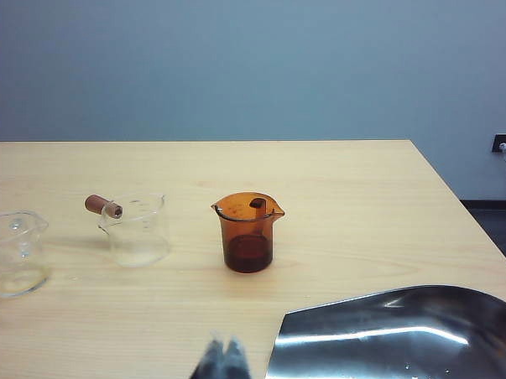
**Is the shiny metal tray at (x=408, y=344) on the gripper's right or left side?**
right

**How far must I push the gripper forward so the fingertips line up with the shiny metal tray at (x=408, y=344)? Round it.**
11 cm

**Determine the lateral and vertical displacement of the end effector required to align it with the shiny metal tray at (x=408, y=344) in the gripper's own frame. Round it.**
right: 11 cm and down: 14 cm

